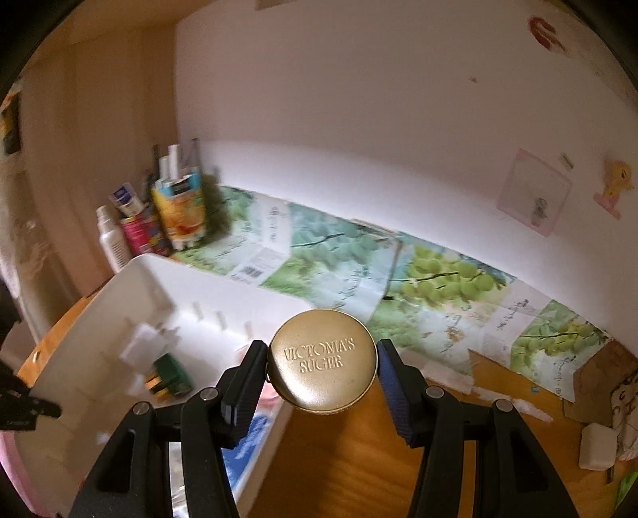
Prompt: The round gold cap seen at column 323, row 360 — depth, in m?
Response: 0.12 m

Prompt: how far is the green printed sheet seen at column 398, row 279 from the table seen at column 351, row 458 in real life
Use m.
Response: 0.24 m

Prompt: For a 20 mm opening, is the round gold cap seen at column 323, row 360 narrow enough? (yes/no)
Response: no

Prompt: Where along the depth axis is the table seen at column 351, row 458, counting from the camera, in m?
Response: 0.20 m

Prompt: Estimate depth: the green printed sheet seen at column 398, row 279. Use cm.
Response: 34 cm

